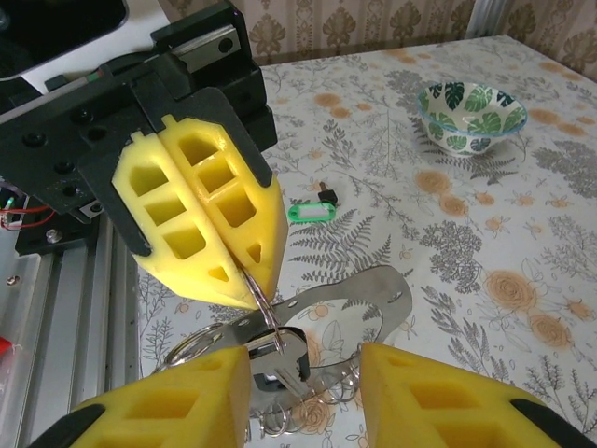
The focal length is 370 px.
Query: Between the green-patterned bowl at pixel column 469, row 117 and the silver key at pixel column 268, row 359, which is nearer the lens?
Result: silver key
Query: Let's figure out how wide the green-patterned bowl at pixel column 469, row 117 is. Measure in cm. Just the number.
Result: 11.3
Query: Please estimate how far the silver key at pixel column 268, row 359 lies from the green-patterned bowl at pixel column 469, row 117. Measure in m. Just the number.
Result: 0.450
